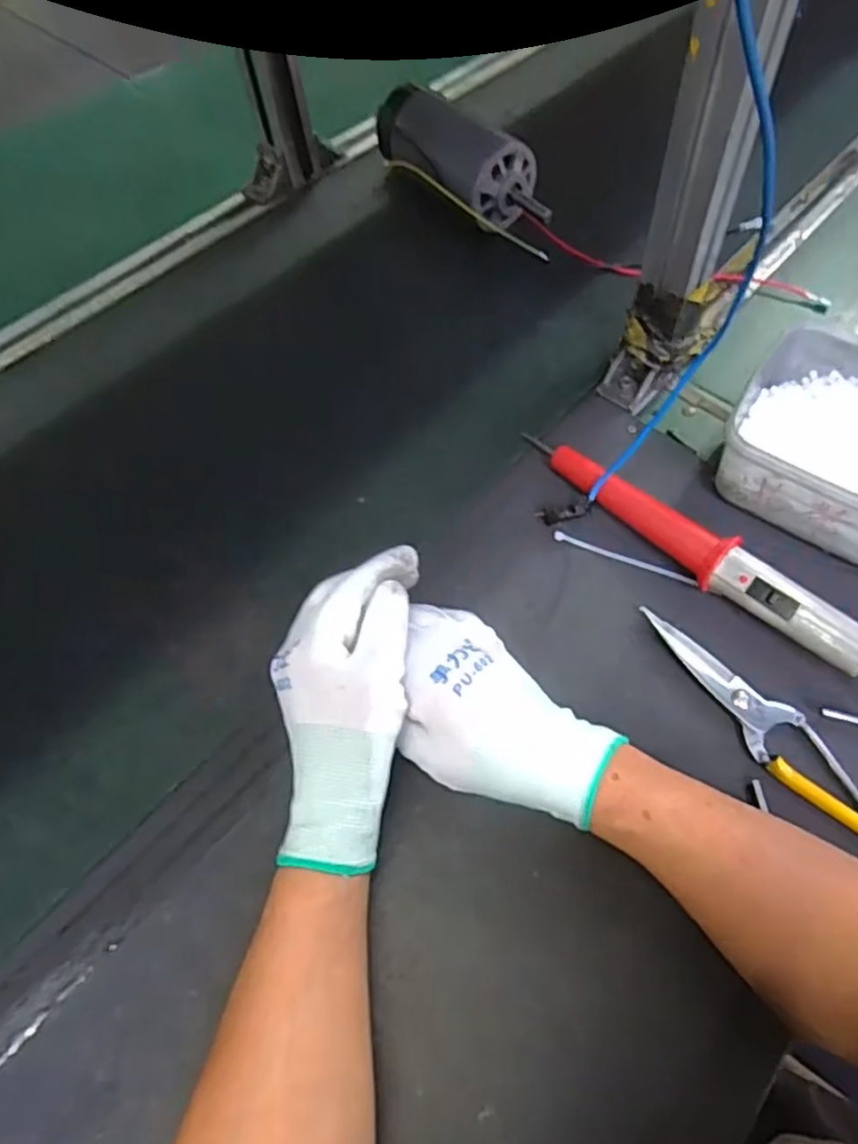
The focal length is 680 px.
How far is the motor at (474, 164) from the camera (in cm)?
67.1
